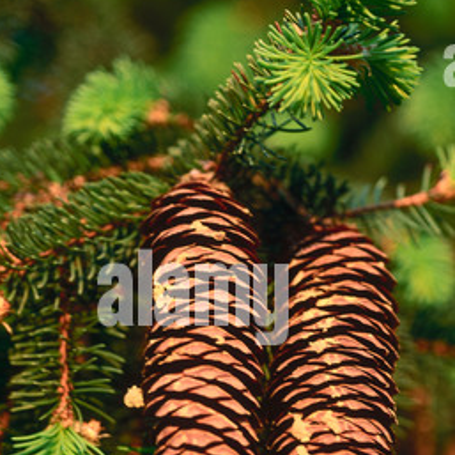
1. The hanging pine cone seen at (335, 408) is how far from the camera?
355 mm
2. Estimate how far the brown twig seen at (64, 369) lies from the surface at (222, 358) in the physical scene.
64 mm
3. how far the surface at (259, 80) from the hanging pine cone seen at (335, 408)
113 mm
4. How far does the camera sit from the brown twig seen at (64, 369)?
381 mm
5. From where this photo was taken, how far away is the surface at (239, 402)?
352 mm
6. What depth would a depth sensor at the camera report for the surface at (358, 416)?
356 mm
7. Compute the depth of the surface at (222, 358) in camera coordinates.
351 mm
